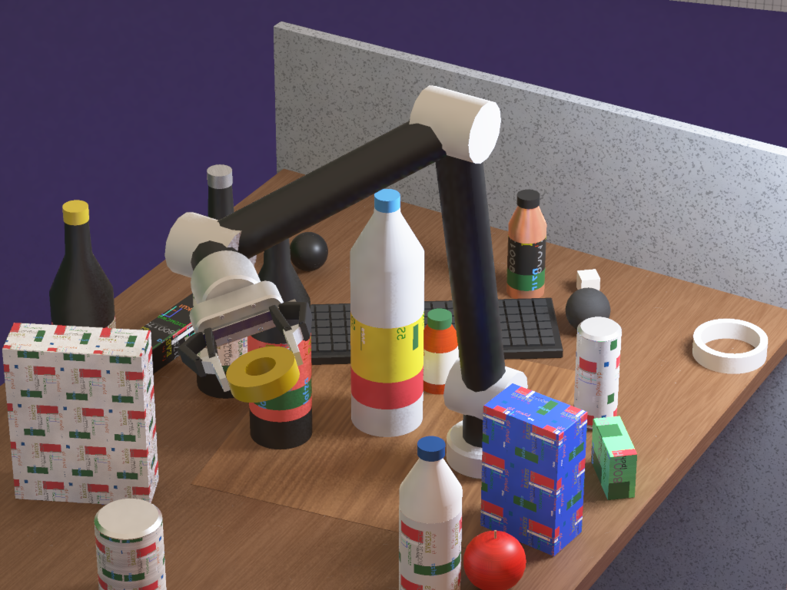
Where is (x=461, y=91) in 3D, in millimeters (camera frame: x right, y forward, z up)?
(92, 3521, 276)

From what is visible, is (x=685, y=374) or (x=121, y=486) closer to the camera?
(x=121, y=486)

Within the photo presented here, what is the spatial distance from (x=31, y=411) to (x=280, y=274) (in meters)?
0.328

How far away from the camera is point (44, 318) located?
4.688 metres

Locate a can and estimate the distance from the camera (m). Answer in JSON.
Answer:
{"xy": [597, 368], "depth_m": 3.115}

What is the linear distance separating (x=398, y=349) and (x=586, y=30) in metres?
2.765

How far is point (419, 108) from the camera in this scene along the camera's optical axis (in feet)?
9.132

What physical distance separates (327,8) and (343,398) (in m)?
2.731

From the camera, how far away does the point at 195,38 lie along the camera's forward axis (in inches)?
224.47

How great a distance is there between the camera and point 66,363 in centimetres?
293.4

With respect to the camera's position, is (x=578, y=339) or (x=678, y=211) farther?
(x=678, y=211)

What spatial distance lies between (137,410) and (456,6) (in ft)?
9.937

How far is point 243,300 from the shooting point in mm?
2677

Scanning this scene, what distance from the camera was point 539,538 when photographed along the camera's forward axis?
9.662ft

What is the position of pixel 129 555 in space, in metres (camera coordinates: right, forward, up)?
(-0.285, 2.805, -0.281)

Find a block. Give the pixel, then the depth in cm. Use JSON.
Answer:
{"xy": [588, 279], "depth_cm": 342.8}

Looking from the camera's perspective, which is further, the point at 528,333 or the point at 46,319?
the point at 46,319

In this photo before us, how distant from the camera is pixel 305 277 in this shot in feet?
11.415

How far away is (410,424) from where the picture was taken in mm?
3154
